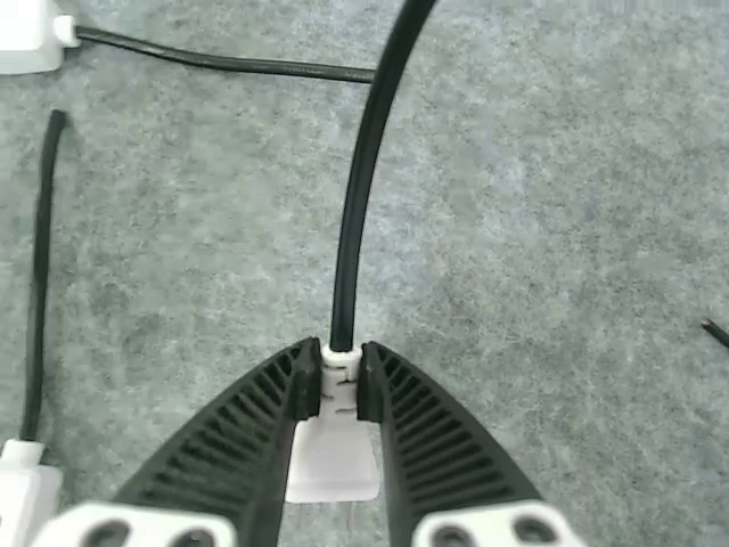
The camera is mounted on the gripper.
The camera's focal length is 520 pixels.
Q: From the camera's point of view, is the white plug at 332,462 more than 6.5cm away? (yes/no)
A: yes
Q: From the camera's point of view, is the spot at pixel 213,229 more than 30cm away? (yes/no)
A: no
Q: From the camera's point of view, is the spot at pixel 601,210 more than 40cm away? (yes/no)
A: no
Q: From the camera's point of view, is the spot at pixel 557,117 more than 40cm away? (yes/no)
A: no
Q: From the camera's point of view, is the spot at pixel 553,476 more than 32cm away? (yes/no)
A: no
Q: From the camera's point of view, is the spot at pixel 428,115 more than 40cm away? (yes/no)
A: no
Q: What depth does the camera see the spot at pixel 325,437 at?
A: about 13.6cm
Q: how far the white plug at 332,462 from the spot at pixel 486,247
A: about 10.8cm
